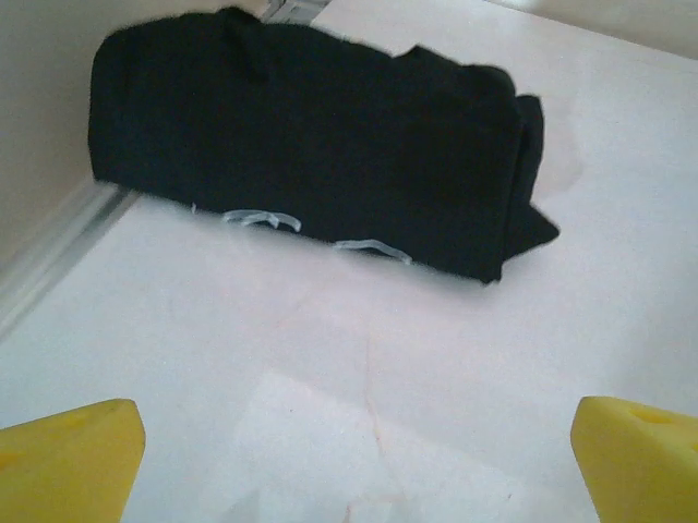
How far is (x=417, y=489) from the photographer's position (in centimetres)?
19.3

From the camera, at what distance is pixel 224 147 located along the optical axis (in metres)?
0.237

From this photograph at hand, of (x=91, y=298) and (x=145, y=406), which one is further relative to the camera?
(x=91, y=298)

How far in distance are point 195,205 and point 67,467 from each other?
0.197 m

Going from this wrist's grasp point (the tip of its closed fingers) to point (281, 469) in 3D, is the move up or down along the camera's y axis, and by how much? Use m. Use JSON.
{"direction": "down", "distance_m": 0.060}

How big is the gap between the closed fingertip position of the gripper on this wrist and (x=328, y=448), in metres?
0.119

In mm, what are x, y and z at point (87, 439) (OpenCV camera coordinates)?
(-48, 33, 77)

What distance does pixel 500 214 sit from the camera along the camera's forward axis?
221mm

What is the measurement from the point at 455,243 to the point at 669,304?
0.467ft

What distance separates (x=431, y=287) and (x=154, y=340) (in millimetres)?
154

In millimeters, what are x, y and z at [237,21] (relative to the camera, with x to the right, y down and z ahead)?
(-75, -161, 285)

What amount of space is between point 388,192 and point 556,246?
12.2 cm

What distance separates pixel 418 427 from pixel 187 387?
11.5cm

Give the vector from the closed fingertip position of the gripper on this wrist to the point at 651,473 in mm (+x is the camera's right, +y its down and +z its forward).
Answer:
(48, 0, -23)

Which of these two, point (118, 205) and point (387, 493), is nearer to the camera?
point (387, 493)

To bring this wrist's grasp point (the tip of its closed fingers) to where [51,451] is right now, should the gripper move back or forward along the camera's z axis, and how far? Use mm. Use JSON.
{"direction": "back", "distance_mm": 24}

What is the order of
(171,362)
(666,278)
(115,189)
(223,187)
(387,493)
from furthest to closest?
(115,189), (666,278), (223,187), (171,362), (387,493)

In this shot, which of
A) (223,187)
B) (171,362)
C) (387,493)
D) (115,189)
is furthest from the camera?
(115,189)

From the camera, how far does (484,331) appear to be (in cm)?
23.7

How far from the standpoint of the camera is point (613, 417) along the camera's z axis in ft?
0.263

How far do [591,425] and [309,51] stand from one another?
0.257 metres

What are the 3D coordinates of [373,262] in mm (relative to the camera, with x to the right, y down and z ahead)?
(14, 1, 256)

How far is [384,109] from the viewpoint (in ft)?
0.809

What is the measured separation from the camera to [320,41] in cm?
27.2

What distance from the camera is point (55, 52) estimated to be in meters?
0.269

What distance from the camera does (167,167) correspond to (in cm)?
24.1

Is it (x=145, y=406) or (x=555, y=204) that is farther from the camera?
(x=555, y=204)
